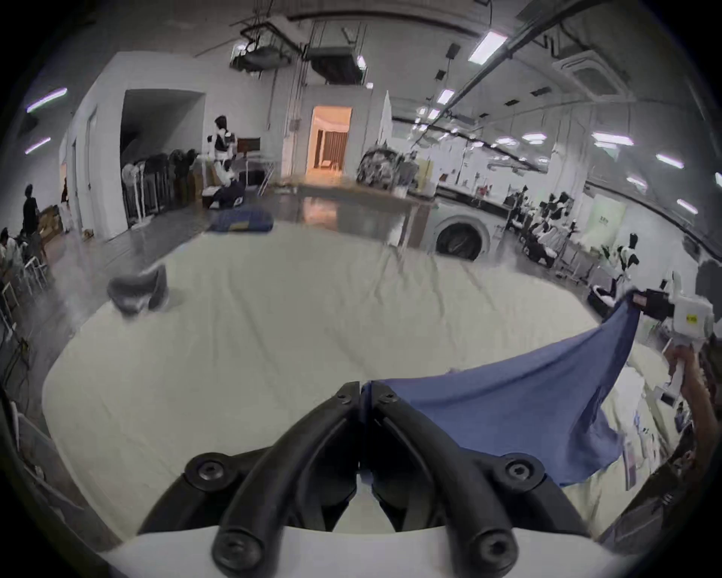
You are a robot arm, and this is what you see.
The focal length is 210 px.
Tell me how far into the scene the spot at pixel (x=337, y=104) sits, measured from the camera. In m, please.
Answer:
It's about 4.498 m away.
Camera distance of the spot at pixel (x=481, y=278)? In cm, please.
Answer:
77.8 cm, roughly.
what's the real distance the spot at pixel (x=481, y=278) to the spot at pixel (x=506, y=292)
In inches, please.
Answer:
Approximately 4.7 in.
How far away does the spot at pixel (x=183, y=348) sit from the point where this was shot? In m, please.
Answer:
Depth: 0.312 m.
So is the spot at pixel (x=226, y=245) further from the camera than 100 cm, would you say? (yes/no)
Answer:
No
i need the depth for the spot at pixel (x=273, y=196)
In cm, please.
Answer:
401.5 cm.
